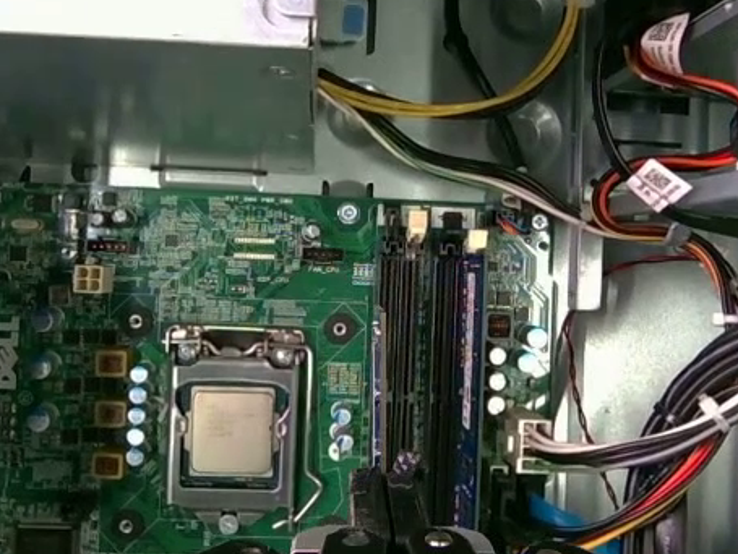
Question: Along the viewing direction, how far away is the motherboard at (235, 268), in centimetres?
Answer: 23.8 centimetres

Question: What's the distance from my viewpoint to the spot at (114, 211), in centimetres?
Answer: 23.3 centimetres

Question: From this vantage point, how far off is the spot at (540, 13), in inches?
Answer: 10.1 inches

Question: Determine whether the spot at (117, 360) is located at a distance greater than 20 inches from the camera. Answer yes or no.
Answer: no

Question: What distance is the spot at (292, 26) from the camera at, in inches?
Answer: 3.9 inches

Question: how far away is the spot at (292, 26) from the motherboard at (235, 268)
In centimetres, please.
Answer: 14.9 centimetres

